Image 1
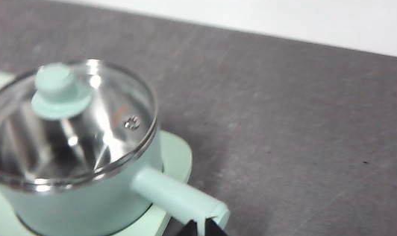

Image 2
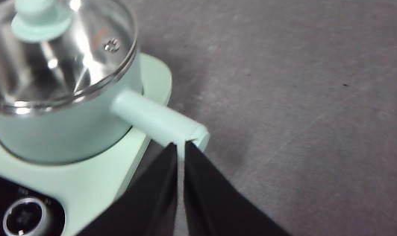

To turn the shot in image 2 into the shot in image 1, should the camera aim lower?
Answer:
No.
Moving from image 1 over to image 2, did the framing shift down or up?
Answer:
Down.
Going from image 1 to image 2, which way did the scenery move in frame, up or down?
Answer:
Up.
